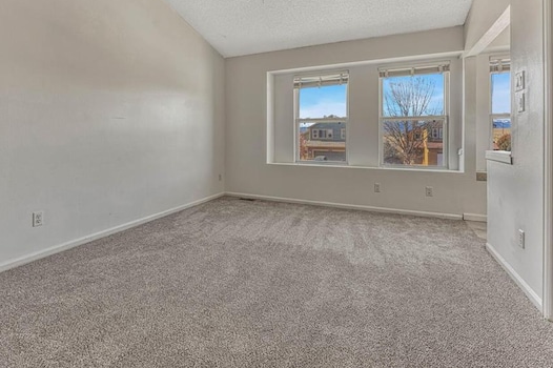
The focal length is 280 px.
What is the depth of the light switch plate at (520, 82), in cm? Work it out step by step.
Endpoints: (519, 71), (519, 91)
True size ≈ 14.1 cm
Apparent size = 91 − 71 = 20 px
Distance = focal length × true size / apparent size = 280 × 14.1 / 20 = 197.4 cm
